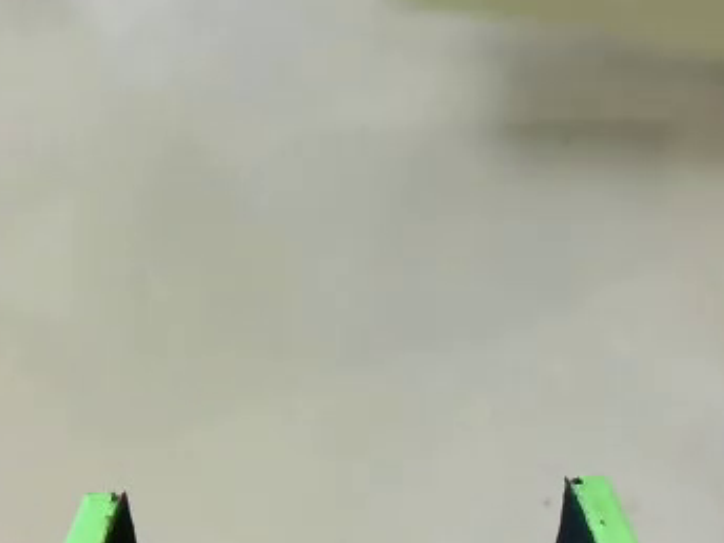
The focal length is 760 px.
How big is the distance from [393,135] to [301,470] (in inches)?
7.65

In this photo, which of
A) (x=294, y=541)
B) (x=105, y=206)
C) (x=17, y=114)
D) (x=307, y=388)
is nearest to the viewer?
(x=294, y=541)

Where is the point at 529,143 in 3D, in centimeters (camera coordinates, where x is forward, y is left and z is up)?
(39.3, -8.9, 6.7)

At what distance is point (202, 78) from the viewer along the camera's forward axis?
1.704 feet

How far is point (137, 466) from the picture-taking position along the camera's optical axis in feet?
1.242

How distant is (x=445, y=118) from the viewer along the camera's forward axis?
422 mm

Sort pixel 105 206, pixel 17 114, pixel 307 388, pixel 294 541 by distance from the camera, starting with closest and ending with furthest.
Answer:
1. pixel 294 541
2. pixel 307 388
3. pixel 105 206
4. pixel 17 114

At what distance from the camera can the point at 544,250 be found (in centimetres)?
35.9

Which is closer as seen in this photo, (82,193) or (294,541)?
(294,541)

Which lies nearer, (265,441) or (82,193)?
(265,441)

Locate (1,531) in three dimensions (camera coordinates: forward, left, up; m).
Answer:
(0.388, 0.206, -0.149)

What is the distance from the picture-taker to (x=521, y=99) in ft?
1.341

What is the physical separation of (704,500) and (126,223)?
0.368m

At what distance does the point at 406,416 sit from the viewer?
1.121ft

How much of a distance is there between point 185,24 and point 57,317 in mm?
255

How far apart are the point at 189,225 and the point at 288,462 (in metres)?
0.168

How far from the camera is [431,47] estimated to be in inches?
17.90

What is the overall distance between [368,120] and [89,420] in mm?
235

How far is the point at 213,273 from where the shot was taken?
424 mm

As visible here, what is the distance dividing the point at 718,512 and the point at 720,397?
0.161ft

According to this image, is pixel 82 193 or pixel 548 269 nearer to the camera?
pixel 548 269

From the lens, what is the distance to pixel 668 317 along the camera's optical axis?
321mm

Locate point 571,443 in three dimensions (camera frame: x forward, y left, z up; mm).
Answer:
(309, -89, -71)
